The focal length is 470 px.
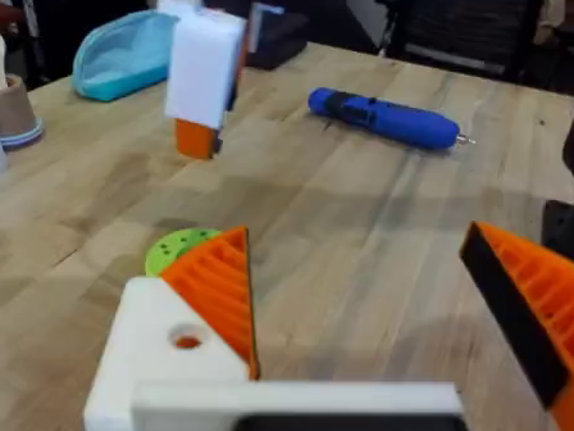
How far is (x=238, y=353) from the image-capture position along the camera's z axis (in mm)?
105

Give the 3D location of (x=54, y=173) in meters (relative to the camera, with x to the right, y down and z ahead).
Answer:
(-0.261, -0.047, 0.503)

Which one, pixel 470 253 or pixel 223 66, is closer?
pixel 470 253

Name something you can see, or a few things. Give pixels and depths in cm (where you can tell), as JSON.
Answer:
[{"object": "blue screwdriver", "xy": [383, 117], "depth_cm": 62.7}, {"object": "blue pouch", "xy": [123, 51], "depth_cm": 66.9}, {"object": "disc", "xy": [180, 246]}]

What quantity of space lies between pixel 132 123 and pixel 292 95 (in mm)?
258

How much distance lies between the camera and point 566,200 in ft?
1.85

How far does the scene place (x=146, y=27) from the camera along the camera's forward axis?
699mm

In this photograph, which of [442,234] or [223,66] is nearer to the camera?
[223,66]

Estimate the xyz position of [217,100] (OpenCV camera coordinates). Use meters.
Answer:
(-0.044, -0.072, 0.291)

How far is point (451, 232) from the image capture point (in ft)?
1.61

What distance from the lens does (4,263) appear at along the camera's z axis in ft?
1.27

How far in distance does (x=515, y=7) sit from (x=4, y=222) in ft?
5.22

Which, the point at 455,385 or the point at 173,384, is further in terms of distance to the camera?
the point at 455,385

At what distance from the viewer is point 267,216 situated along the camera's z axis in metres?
0.48

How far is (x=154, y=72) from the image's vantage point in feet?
2.33

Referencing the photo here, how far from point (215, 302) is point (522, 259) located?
9.4 centimetres

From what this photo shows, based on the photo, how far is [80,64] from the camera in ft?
2.04

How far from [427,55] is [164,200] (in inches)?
59.57
